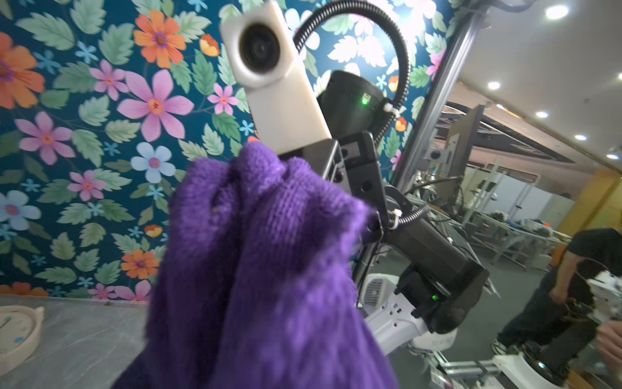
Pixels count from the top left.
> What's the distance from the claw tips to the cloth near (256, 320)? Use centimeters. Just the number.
5.4
